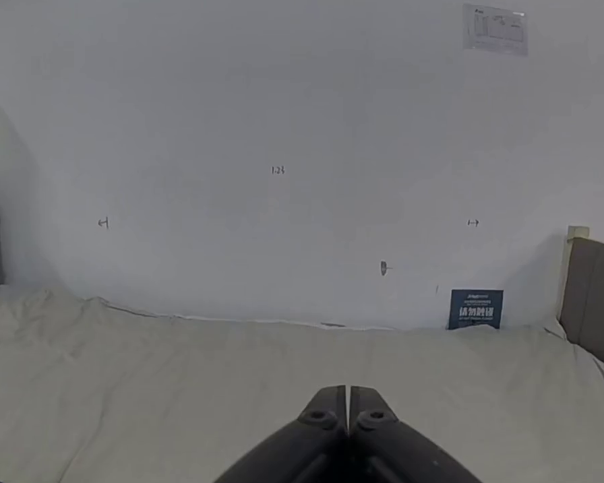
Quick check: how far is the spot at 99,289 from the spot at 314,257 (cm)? Best guess: 82.6 centimeters.
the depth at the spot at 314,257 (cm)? Depth: 118.9 centimeters.
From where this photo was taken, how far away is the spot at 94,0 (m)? The camera is 1.175 meters from the spot at 94,0.
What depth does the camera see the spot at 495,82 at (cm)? Around 102.9 centimeters.
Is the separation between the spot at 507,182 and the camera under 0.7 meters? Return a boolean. false
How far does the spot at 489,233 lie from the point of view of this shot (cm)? Estimated at 110.0 centimeters.
